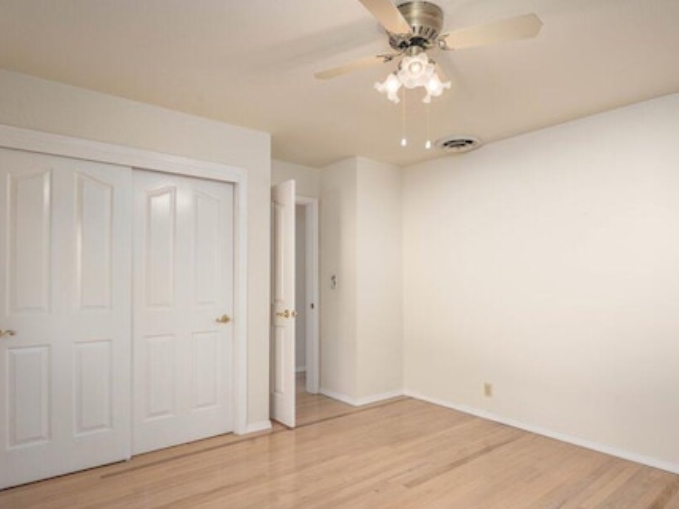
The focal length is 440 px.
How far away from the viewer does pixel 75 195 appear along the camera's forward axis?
113 inches

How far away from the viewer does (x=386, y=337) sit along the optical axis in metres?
4.54

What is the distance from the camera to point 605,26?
211cm

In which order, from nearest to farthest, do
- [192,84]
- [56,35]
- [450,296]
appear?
[56,35]
[192,84]
[450,296]

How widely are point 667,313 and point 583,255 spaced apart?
67 cm

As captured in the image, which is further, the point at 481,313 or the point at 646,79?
the point at 481,313

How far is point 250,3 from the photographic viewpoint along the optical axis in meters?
1.99

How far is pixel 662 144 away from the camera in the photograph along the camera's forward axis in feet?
9.50

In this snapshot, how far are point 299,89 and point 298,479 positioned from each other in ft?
8.11

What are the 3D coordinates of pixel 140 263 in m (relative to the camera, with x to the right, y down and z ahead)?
(-1.41, 0.07, 3.12)

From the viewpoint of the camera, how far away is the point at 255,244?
11.7 ft

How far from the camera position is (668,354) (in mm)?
2803

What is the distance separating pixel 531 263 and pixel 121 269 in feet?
10.3

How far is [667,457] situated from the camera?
2.77 m

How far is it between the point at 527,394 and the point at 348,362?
1.68m

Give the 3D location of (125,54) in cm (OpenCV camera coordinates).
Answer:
(-115, -108, 244)

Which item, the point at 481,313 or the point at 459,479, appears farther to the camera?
the point at 481,313

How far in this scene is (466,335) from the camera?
404 cm

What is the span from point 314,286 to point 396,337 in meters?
1.06

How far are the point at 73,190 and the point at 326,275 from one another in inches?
98.3

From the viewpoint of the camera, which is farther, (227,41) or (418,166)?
(418,166)

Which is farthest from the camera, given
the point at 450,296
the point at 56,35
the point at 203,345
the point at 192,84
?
the point at 450,296

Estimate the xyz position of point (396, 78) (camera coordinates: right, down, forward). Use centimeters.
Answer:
(26, -81, 204)
